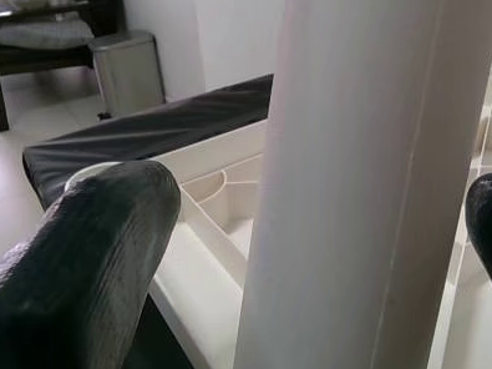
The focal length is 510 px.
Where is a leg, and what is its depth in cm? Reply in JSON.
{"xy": [373, 166], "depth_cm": 8.1}
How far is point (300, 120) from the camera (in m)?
0.085
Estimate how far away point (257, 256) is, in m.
0.093
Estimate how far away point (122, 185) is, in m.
0.080
